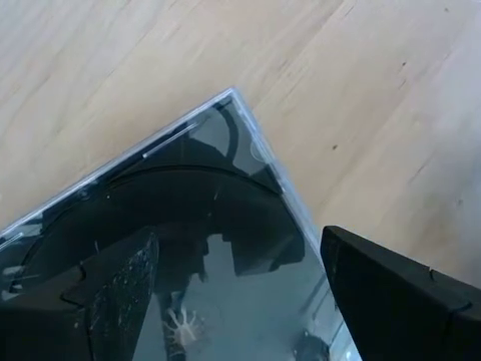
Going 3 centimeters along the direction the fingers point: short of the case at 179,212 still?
No.

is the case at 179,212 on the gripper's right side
No.

